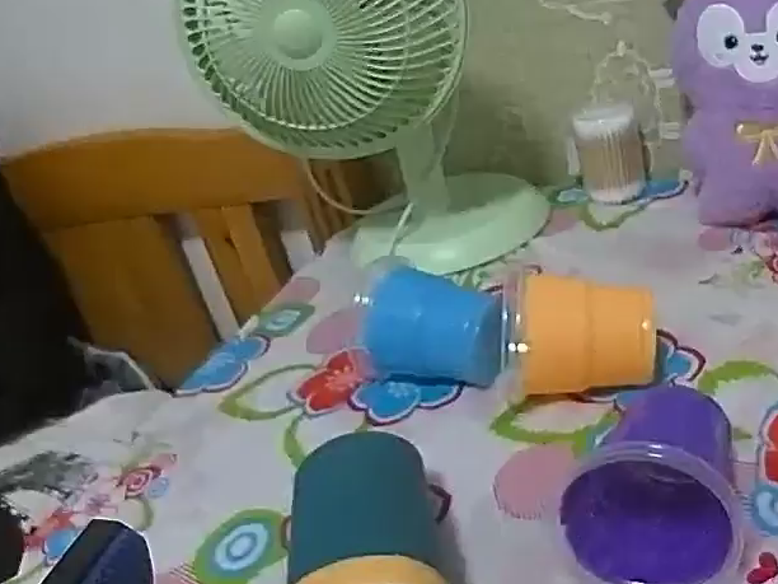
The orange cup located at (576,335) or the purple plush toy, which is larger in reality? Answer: The purple plush toy.
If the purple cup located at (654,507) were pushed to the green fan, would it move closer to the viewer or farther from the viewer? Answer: Farther.
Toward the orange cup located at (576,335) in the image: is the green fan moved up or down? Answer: Down.
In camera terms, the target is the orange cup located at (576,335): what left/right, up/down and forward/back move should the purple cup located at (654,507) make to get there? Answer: Left: 26 mm, up: 73 mm, forward: 72 mm.
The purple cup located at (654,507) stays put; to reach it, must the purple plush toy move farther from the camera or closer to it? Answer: Closer.
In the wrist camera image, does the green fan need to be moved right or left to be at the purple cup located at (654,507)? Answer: Right.
